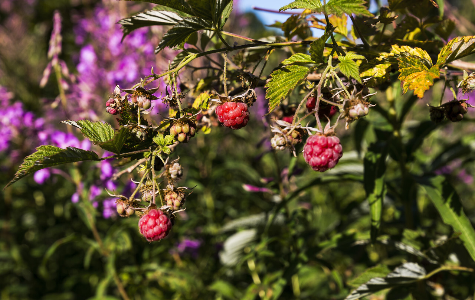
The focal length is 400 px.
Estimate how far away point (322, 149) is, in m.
0.17
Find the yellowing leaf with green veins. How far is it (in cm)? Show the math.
Pixel: (416, 74)
Endpoints: (398, 58), (430, 86)
Size in pixels = sqrt((430 - 398)^2 + (86 - 58)^2) = 43 px
Actual size ≈ 1.9 cm
Depth = focal length * actual size / size in pixels = 400 * 1.9 / 43 = 17.7 cm
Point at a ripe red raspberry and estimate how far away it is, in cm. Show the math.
Pixel: (322, 152)
Endpoints: (303, 156), (342, 148)
Size in pixels = sqrt((342 - 303)^2 + (156 - 148)^2) = 40 px
Actual size ≈ 1.7 cm
Depth = focal length * actual size / size in pixels = 400 * 1.7 / 40 = 17.0 cm
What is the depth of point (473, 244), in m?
0.24
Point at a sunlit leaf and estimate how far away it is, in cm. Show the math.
Pixel: (51, 159)
Endpoints: (3, 188), (95, 153)
Size in pixels = sqrt((95 - 3)^2 + (188 - 153)^2) = 98 px
Actual size ≈ 4.3 cm
Depth = focal length * actual size / size in pixels = 400 * 4.3 / 98 = 17.6 cm
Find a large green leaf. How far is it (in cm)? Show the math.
Pixel: (375, 183)
Endpoints: (373, 242), (376, 144)
Size in pixels = sqrt((376 - 373)^2 + (242 - 144)^2) = 98 px
Actual size ≈ 6.3 cm
Depth = focal length * actual size / size in pixels = 400 * 6.3 / 98 = 25.7 cm
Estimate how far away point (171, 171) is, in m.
0.19
